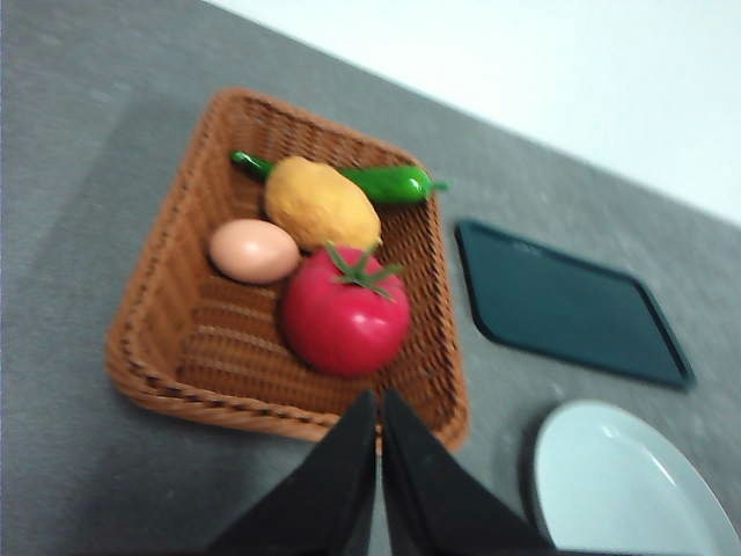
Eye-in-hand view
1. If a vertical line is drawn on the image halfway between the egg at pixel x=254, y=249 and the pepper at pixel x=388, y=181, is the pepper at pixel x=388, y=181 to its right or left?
Right.
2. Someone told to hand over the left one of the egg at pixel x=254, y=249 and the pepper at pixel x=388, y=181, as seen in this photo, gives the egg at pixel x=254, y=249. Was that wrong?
No.
